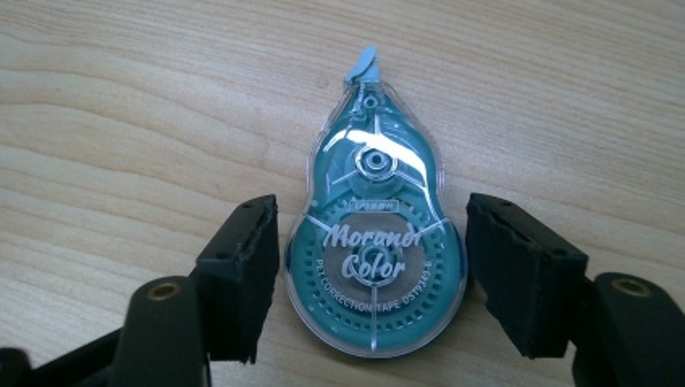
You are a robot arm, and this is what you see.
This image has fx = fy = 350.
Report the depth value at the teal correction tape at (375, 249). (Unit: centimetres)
About 9.7 centimetres
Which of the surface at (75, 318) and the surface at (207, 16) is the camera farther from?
The surface at (207, 16)
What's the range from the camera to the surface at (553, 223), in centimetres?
About 11.3 centimetres
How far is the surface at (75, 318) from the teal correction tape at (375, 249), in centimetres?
About 10.0 centimetres
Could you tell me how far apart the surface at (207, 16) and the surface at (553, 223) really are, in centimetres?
About 14.7 centimetres
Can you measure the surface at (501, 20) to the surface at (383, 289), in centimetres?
About 11.0 centimetres
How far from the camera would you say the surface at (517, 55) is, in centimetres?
About 12.8 centimetres
